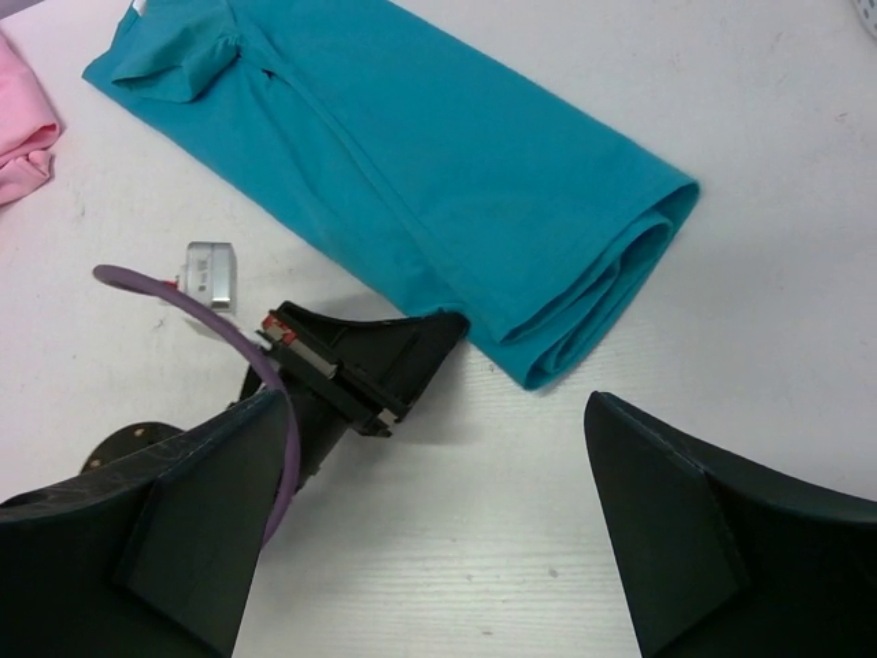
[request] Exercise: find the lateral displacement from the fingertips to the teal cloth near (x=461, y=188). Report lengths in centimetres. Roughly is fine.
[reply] It comes to 2 centimetres right.
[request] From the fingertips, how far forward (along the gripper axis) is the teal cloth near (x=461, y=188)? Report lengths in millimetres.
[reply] 246 millimetres from the fingertips.
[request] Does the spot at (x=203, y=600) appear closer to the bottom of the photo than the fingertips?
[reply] Yes.
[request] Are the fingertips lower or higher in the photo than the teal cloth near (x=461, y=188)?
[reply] In the photo, the fingertips appear lower than the teal cloth near (x=461, y=188).
